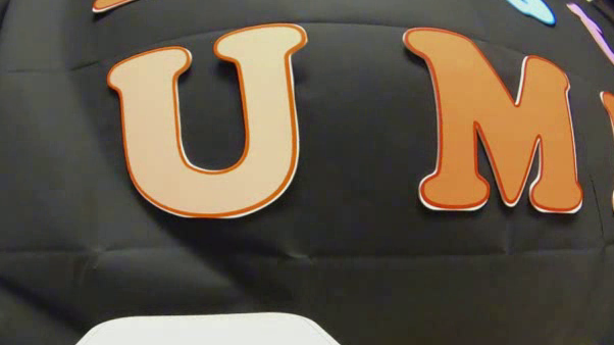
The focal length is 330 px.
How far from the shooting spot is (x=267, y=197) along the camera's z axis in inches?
18.90

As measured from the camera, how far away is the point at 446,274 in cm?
48.9

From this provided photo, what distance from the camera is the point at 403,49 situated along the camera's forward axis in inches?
19.16

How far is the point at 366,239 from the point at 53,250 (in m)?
0.543

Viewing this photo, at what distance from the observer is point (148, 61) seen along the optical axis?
0.506 meters

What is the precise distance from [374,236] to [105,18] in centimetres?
70.2

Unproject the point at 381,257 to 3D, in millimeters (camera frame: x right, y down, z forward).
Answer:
(122, 143, 487)

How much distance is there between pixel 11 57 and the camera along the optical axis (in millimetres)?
467

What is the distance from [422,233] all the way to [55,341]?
0.714 meters

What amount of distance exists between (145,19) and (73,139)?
0.998 ft

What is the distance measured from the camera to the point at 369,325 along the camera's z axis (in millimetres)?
500

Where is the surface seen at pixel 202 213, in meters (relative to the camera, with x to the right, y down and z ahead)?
(-0.163, 0.072, 0.488)

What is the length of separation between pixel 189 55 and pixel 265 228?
352 mm

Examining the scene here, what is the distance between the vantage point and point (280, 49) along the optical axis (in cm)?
47.5

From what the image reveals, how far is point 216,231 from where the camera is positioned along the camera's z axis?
0.496 meters

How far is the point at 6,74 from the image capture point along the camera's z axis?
17.98 inches

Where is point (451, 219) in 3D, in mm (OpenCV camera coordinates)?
(233, 71, 481)

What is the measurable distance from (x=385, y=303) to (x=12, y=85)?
871 millimetres
